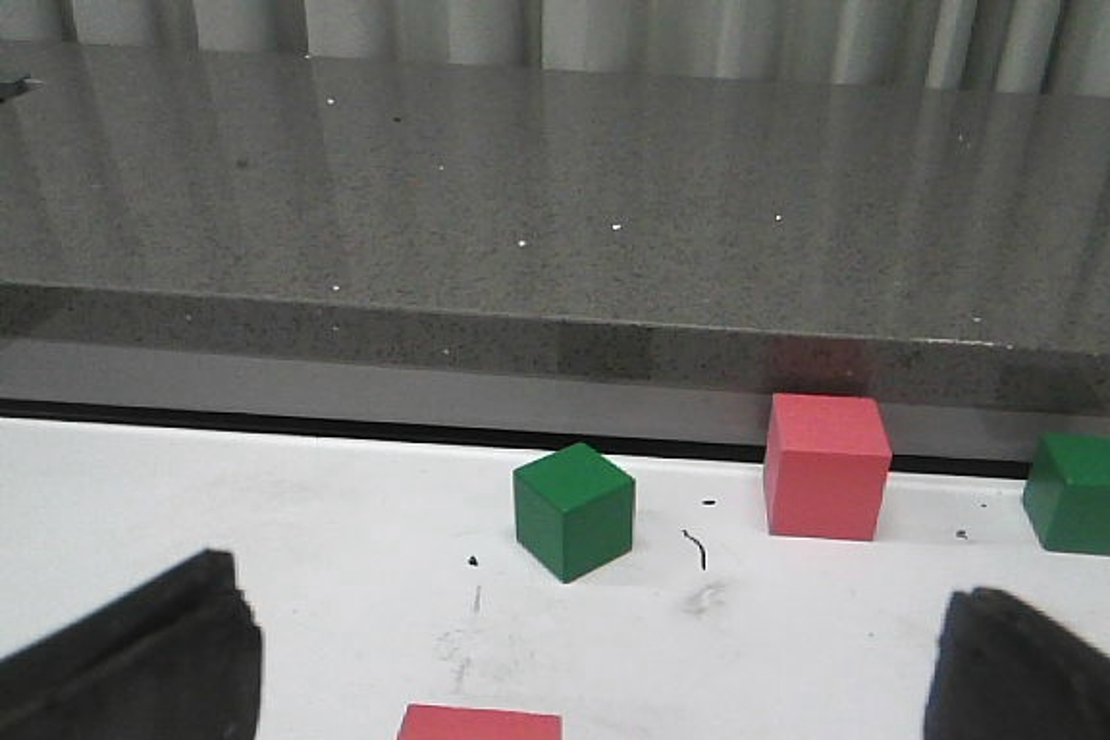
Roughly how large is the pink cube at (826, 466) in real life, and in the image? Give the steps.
Actual size: about 8.0 cm
Edges: (822, 535), (832, 397)
Size in pixels = sqrt((832 - 822)^2 + (535 - 397)^2) = 138 px
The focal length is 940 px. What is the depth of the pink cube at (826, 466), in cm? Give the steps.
Depth = focal length * actual size / size in pixels = 940 * 8.0 / 138 = 54.5 cm
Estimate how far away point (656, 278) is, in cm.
60.6
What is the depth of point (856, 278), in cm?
61.6
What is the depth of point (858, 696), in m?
0.442
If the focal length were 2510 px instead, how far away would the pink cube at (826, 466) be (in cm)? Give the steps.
Depth = focal length * actual size / size in pixels = 2510 * 8.0 / 138 = 145.5 cm
